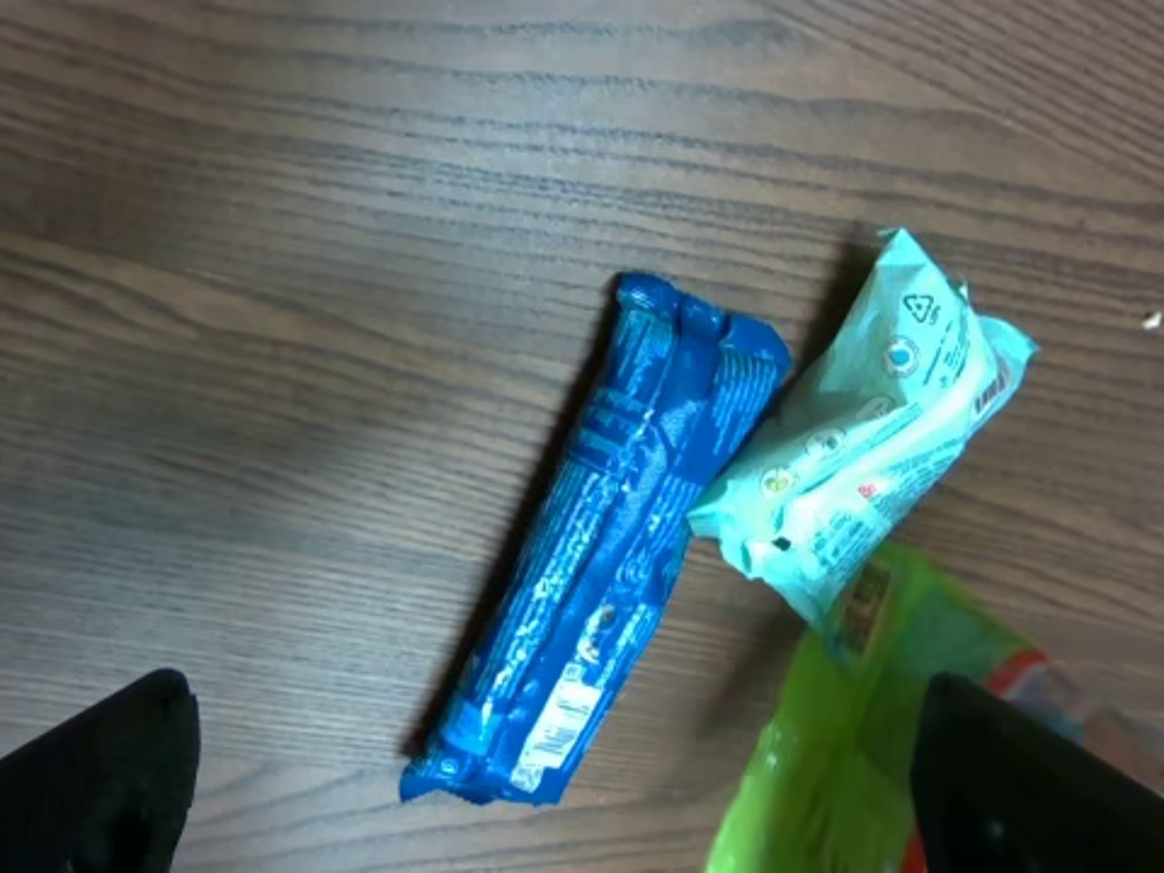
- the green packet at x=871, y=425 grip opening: 6cm
